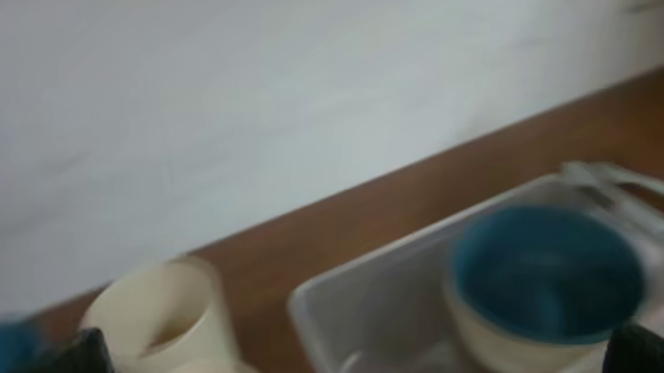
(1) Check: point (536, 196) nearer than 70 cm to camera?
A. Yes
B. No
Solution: A. Yes
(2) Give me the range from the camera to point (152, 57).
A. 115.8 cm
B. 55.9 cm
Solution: B. 55.9 cm
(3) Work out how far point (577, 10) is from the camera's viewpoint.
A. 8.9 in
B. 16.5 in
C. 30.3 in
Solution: C. 30.3 in
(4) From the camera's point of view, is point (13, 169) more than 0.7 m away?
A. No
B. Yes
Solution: A. No
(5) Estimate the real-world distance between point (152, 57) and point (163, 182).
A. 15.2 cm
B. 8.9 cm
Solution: A. 15.2 cm
